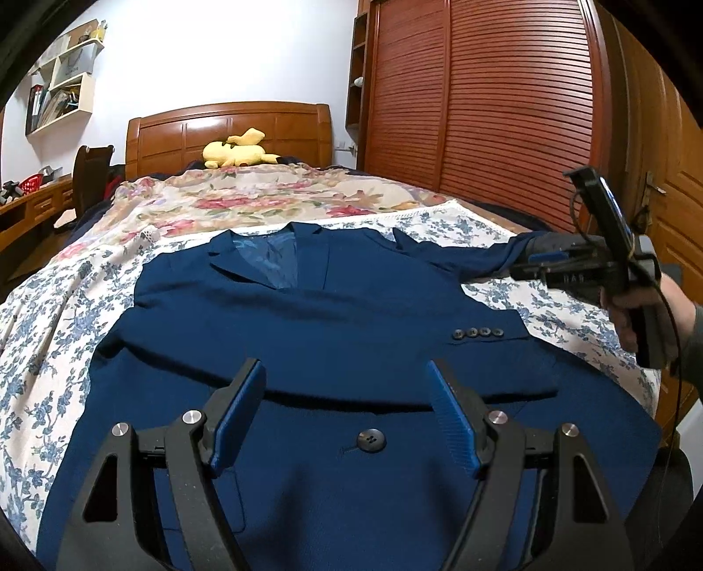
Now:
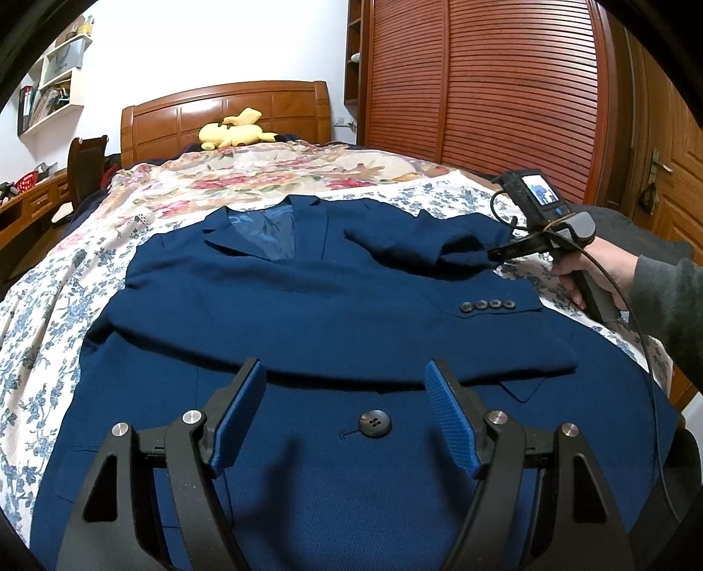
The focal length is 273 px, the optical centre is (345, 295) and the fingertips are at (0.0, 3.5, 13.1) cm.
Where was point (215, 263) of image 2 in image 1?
[222, 289]
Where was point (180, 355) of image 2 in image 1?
[191, 374]
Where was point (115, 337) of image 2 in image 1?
[125, 353]
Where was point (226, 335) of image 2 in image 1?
[237, 357]
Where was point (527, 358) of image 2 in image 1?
[511, 382]
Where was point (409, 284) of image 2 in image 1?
[405, 312]
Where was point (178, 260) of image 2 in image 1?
[186, 283]
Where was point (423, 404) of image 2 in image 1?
[416, 423]
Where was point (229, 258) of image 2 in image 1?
[235, 284]
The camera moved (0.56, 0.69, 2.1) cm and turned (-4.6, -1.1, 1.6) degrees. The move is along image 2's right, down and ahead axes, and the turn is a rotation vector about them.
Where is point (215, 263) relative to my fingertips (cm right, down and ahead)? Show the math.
Match in image 1: (222, 289)
Lens distortion: too large to triangulate
Depth by eye ~ 27.9 cm
Right of the camera ~ -14.5 cm
Down from the camera ~ -3.6 cm
Offset = (right, down, depth) - fingertips = (-14.5, -3.6, 27.9) - (0.0, 3.5, 13.1) = (-14.5, -7.1, 14.8) cm
Between the fingers? no
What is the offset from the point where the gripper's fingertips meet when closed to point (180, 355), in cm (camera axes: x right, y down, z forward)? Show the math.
Match in image 1: (191, 374)
Lens distortion: significant, but it mostly cancels in the depth
Corrected for the turn = (191, 374) rotated by (4.6, 1.1, -1.6) degrees = (203, 354)
Disparity in x = 203 - 180 = 23 px
Pixels from centre = 203 - 345 = -142 px
Depth = (focal length * move right - pixels from centre * move ahead) / disparity = (273 * 0.56 - (-142) * 2.1) / 23 = (152.88 - (-298.2)) / 23 = 451.08 / 23 = 19.6 cm
Right of the camera ~ -13.9 cm
Down from the camera ~ 5.0 cm
Offset = (right, down, depth) - fingertips = (-13.9, 5.0, 19.6) - (0.0, 3.5, 13.1) = (-13.9, 1.5, 6.5) cm
Between the fingers? no
